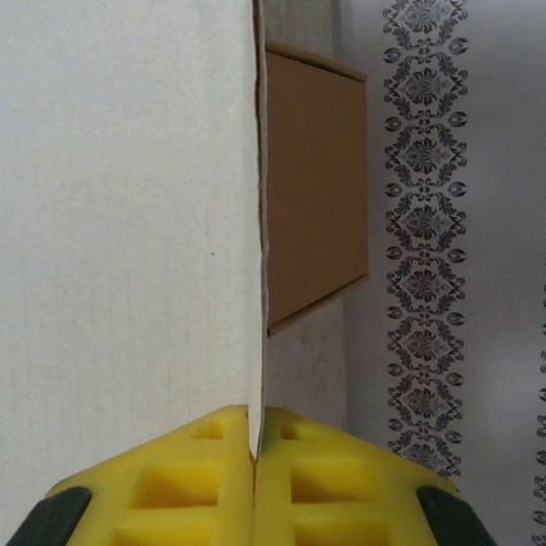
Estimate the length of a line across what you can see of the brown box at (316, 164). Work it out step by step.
Real size ≈ 15.2 cm
Edge pixels: (315, 54), (318, 305)
Size in the image = √((318 − 315)² + (305 − 54)²) = 251 px
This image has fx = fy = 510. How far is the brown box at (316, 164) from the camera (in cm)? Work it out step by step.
Depth = focal length × real size / size in the image = 510 × 15.2 / 251 = 30.9 cm
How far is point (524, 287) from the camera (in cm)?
42.7
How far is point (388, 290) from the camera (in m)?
0.489
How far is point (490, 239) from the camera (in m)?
0.434
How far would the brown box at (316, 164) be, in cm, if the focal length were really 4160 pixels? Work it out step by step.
Depth = focal length × real size / size in the image = 4160 × 15.2 / 251 = 251.9 cm
